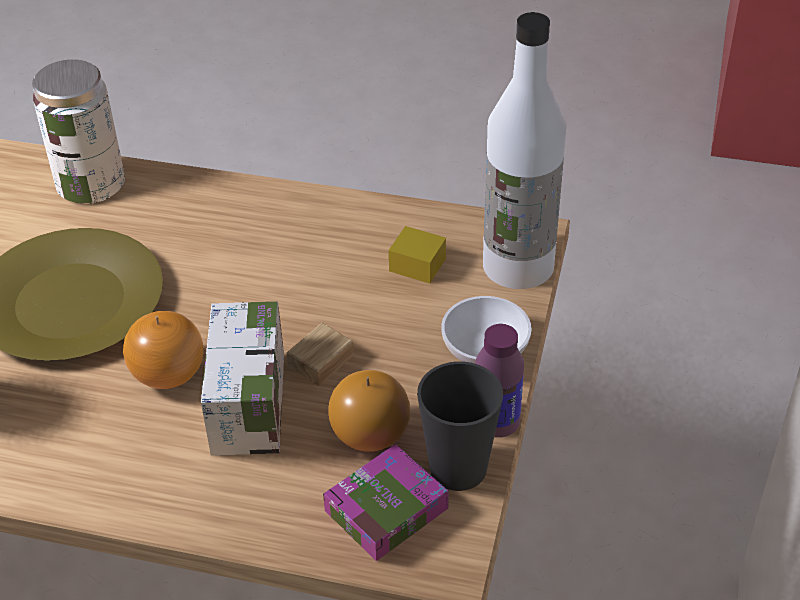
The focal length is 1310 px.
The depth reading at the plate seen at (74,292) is 5 feet.
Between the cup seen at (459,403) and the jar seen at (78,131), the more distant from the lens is the jar.
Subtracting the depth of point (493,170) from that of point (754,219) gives 4 feet.
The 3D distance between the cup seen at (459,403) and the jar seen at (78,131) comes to 2 feet.
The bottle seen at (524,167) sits 4 feet from the camera.
